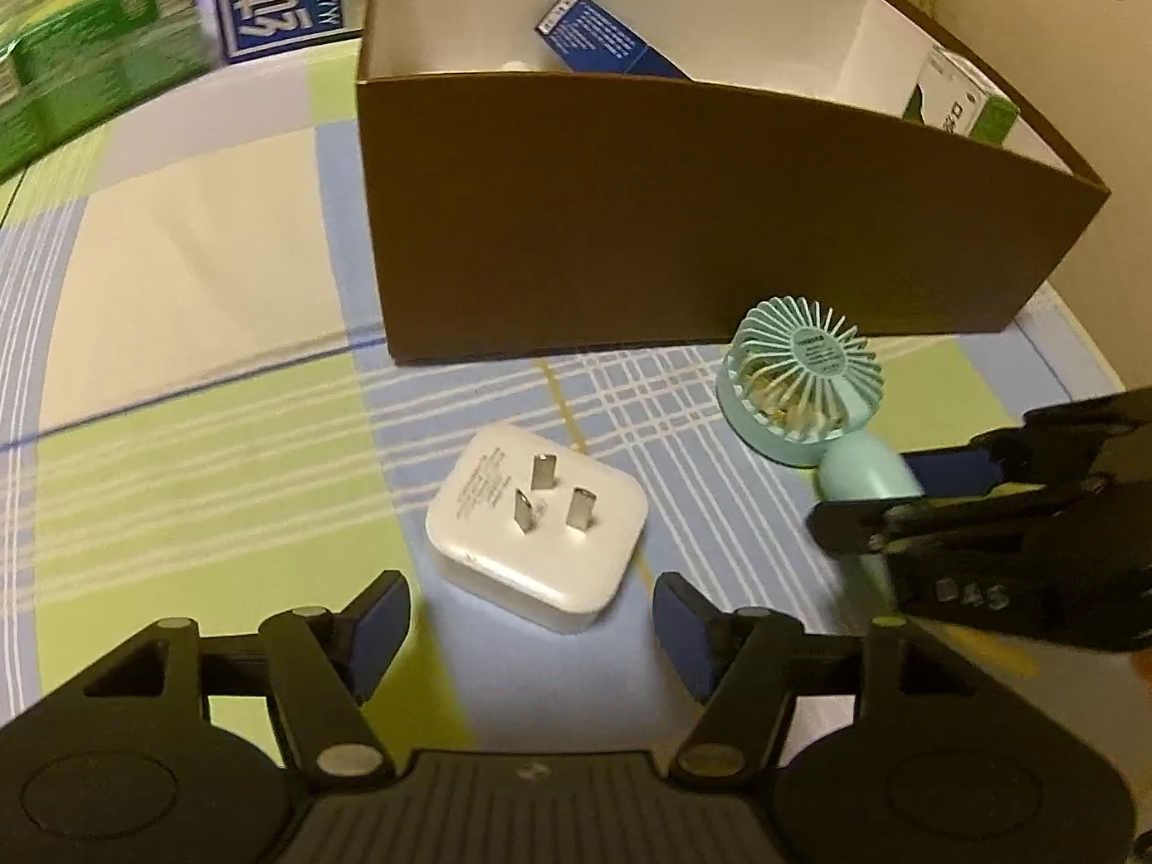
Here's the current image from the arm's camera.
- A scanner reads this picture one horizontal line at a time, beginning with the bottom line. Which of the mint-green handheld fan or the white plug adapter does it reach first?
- the white plug adapter
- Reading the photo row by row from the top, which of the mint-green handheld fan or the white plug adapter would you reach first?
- the mint-green handheld fan
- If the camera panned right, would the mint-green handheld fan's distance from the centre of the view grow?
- no
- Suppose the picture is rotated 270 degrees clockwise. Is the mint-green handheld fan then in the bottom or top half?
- top
